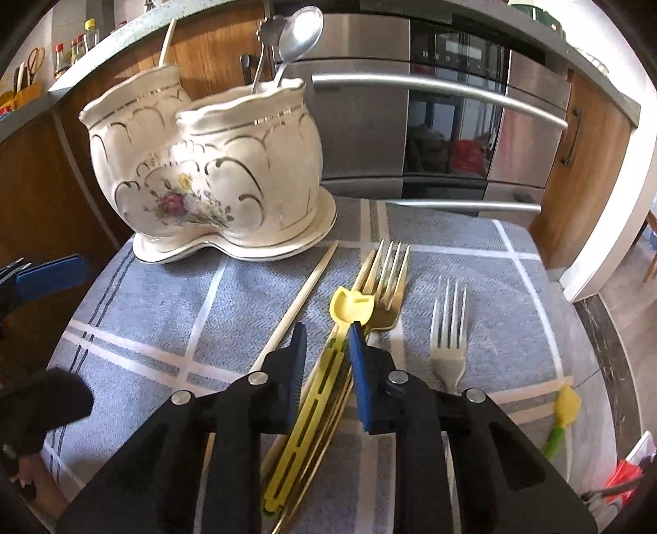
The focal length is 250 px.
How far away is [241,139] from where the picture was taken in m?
0.109

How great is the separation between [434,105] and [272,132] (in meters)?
0.347

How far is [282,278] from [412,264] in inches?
3.67

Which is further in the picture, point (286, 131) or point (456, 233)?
point (456, 233)

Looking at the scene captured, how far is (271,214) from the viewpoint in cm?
14.2

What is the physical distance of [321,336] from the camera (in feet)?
0.475

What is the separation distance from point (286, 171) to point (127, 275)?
190 millimetres

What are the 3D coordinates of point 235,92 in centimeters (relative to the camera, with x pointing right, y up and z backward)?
(-6.5, 12.8, -14.1)

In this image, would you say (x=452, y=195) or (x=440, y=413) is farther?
(x=452, y=195)

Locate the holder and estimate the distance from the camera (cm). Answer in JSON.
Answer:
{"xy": [214, 173], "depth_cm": 11.6}

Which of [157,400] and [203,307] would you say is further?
[203,307]

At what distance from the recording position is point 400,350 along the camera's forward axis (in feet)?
0.440

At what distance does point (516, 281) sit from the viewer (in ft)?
0.510

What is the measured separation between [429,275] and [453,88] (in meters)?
0.298

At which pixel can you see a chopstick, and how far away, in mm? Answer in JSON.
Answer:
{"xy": [304, 291], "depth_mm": 164}

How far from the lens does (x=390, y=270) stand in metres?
0.173

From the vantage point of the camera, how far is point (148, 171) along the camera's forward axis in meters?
0.118

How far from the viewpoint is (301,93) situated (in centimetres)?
11.7

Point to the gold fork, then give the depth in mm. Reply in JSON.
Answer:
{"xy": [386, 283], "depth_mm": 165}

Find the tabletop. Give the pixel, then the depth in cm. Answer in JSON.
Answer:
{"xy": [172, 311], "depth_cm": 16.0}

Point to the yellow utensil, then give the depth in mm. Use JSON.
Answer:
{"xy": [316, 406], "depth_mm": 111}

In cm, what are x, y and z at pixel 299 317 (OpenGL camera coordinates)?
(-1.6, -3.0, -15.4)
